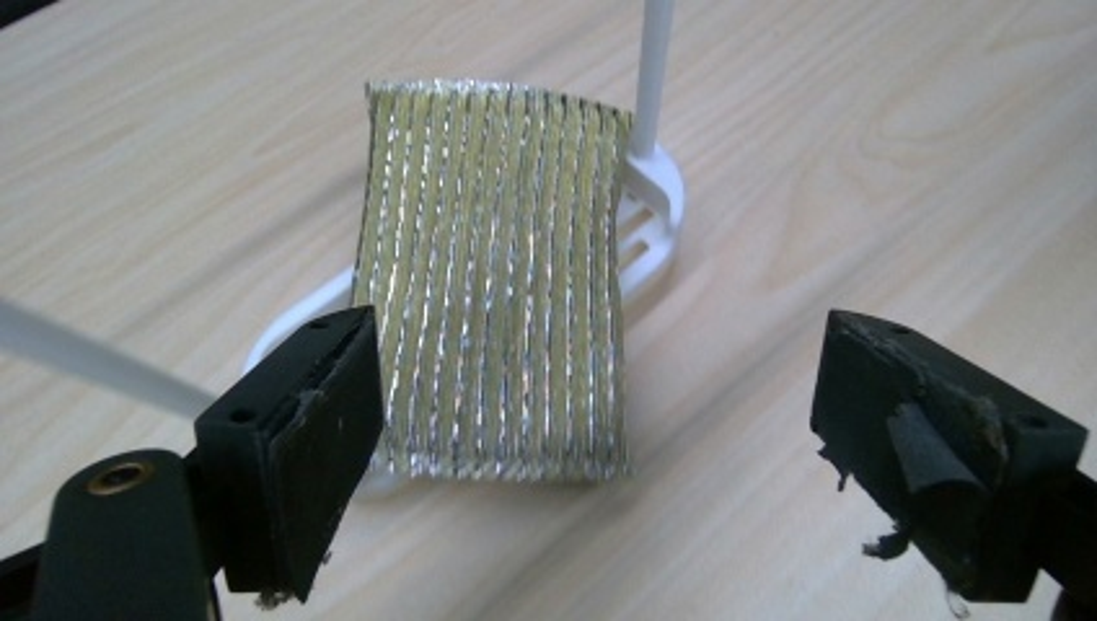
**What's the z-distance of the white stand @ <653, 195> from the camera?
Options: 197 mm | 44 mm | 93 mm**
197 mm

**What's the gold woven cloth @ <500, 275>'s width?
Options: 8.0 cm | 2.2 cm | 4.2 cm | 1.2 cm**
8.0 cm

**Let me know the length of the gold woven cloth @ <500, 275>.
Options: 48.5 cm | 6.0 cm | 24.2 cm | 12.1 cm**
12.1 cm

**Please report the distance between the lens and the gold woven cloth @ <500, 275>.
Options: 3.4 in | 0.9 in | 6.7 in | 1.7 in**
6.7 in

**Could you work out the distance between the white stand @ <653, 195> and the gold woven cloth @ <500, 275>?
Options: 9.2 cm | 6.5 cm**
6.5 cm

